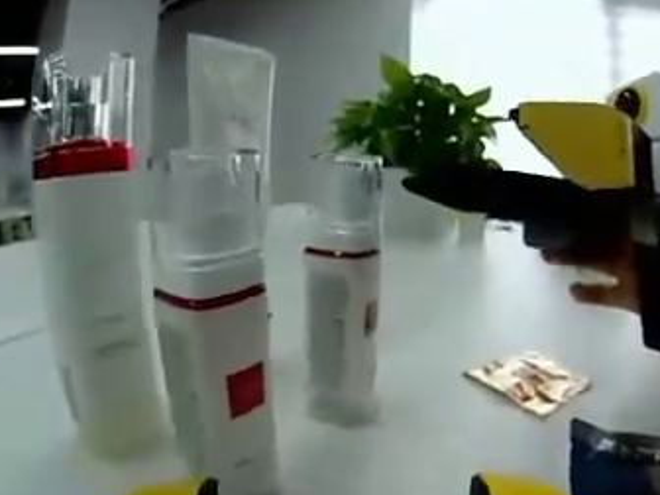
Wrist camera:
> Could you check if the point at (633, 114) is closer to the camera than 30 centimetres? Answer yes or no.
yes
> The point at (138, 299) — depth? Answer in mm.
156
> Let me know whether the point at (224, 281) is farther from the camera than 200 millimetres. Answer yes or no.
no
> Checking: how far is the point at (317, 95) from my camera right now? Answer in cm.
267.6
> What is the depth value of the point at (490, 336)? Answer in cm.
29.6
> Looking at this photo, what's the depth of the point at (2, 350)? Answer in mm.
234
